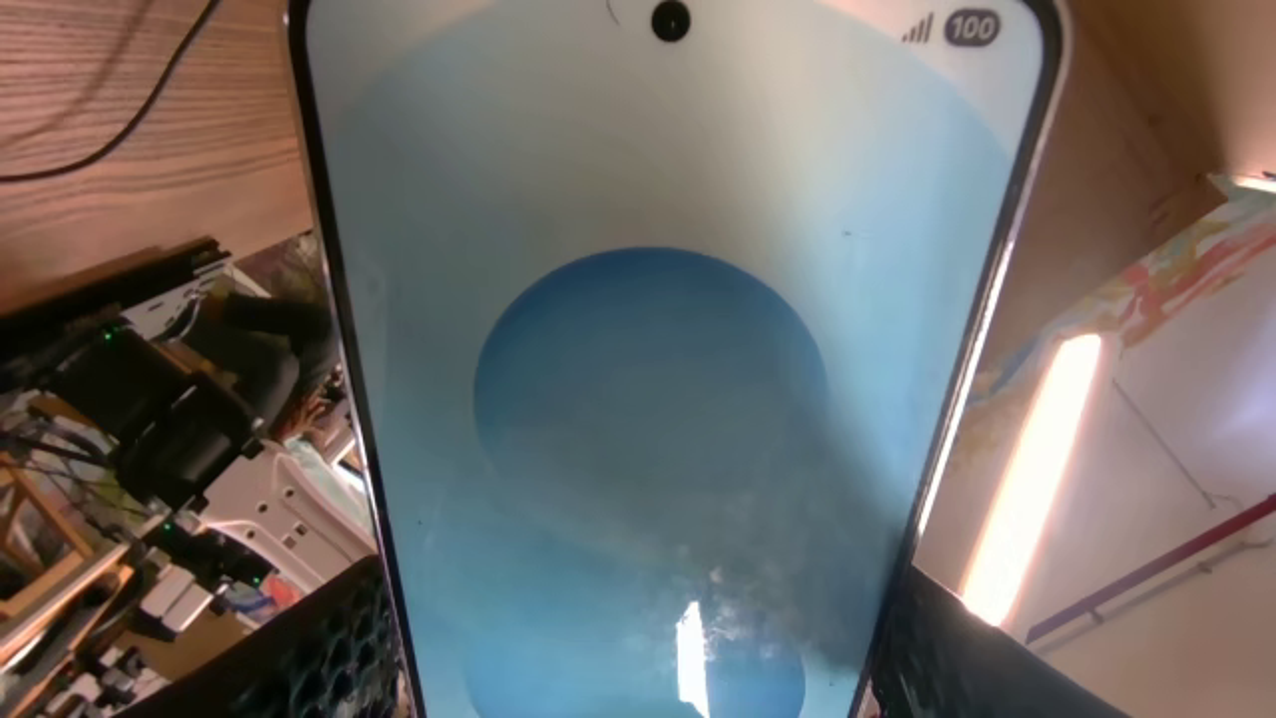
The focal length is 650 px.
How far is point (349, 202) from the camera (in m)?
0.067
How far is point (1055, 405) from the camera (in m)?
2.189
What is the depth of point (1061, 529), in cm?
246.4
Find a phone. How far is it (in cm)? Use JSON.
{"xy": [666, 198], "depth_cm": 6.6}
